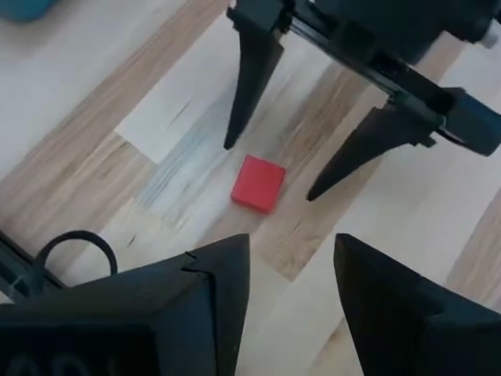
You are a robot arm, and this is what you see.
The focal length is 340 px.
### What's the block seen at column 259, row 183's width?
About 3.1cm.

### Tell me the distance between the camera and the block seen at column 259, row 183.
Maybe 22.4cm.

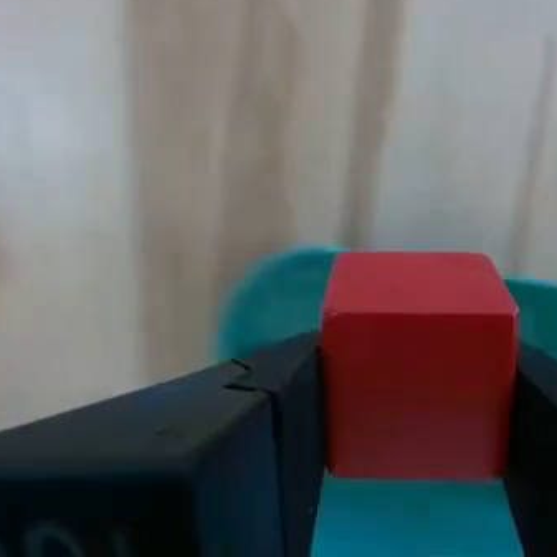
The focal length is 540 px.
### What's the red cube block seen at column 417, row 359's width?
About 3.0cm.

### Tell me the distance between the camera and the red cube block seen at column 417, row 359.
Maybe 8.4cm.

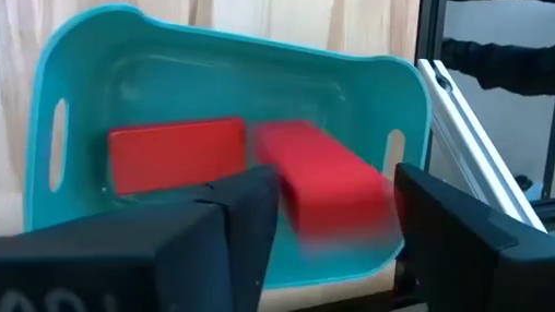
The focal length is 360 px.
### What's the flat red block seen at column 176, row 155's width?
About 3.2cm.

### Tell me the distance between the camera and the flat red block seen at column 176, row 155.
Maybe 16.9cm.

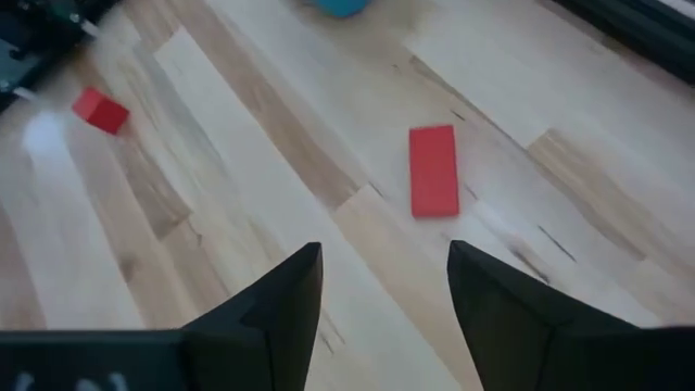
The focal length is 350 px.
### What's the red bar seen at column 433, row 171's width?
About 3.0cm.

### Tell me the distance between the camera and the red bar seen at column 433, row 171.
Maybe 23.0cm.

